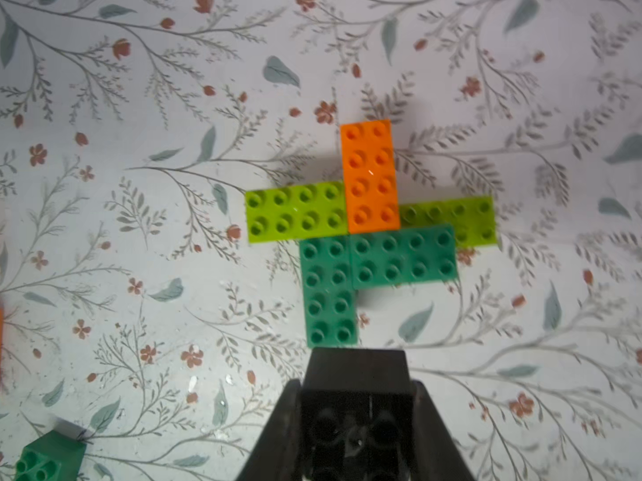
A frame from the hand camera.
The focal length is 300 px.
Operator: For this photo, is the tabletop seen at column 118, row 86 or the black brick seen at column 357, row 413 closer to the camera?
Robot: Should be the black brick.
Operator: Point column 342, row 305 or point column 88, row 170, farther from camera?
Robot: Probably point column 88, row 170.
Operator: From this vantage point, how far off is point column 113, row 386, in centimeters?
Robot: 26.1 cm or so.
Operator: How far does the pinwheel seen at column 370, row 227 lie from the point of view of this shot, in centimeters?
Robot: About 17.9 cm.
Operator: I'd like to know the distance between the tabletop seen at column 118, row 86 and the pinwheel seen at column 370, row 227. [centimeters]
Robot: About 23.4 cm, straight-line.
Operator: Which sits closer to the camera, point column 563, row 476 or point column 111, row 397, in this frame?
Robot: Point column 563, row 476 is closer.
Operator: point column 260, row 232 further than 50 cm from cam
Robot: No.
